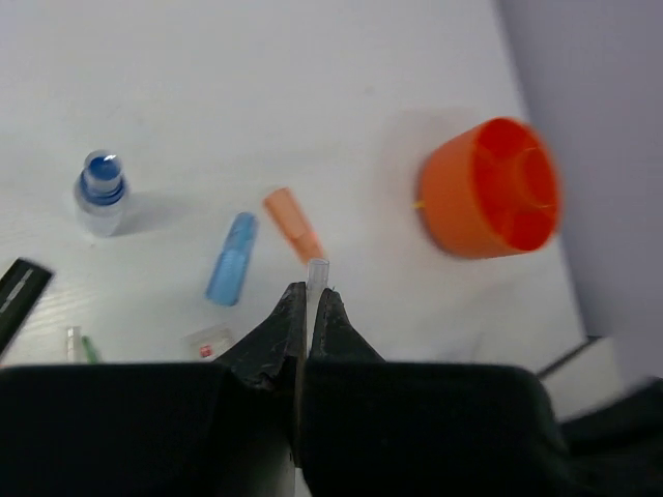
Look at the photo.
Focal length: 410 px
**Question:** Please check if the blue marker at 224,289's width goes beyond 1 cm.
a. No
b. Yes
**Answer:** b

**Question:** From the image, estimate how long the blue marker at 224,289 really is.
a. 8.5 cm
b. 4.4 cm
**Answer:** a

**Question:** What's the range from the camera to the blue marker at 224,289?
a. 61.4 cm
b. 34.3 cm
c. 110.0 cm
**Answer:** b

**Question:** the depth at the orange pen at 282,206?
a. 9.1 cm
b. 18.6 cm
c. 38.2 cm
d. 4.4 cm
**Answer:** c

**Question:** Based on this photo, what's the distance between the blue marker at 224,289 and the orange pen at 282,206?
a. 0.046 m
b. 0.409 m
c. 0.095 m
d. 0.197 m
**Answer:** c

